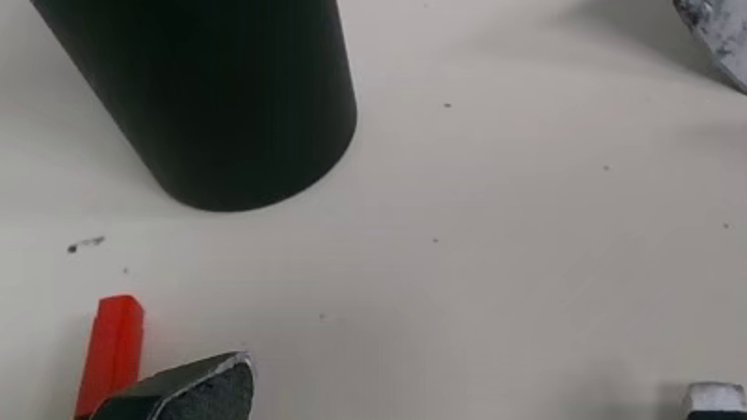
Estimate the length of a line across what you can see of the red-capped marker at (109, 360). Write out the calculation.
Physical size: about 1.1 cm
Edge pixels: (86, 356), (139, 367)
Size in pixels = sqrt((139 - 86)^2 + (367 - 356)^2) = 54 px
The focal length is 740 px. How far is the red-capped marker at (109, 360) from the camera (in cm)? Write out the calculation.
Distance from the camera = focal length * physical size / size in pixels = 740 * 1.1 / 54 = 15.1 cm
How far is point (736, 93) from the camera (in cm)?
19.9
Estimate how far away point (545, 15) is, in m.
0.224
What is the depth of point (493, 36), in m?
0.222
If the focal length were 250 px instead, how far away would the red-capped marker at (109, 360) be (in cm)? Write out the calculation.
Distance from the camera = focal length * physical size / size in pixels = 250 * 1.1 / 54 = 5.1 cm
